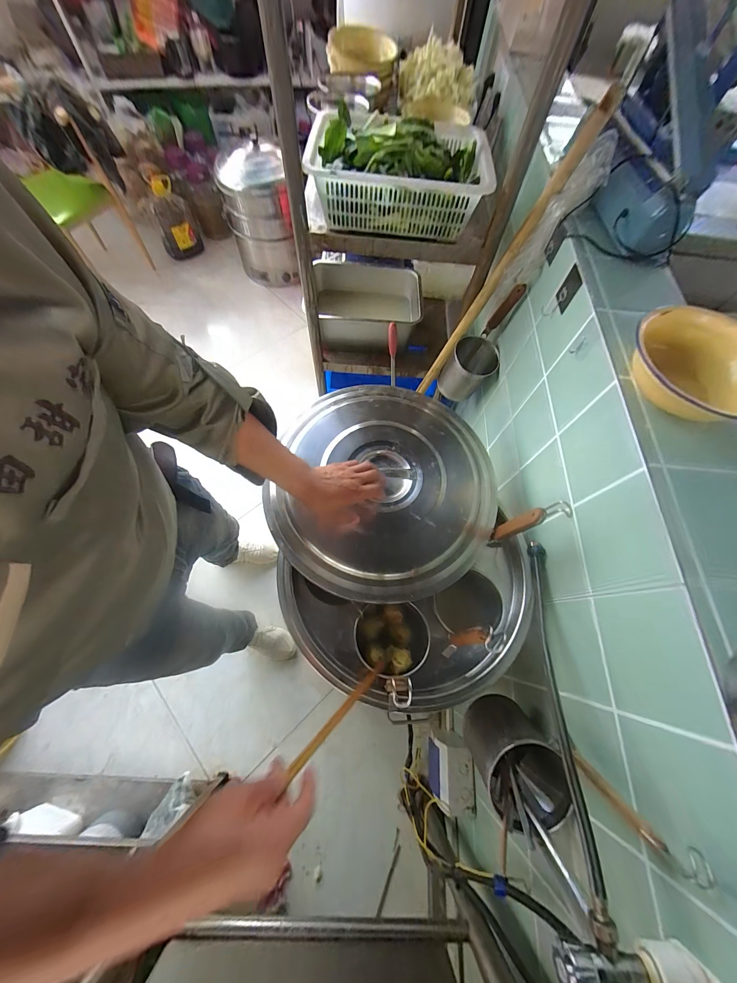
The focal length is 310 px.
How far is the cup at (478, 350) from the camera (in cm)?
89.9
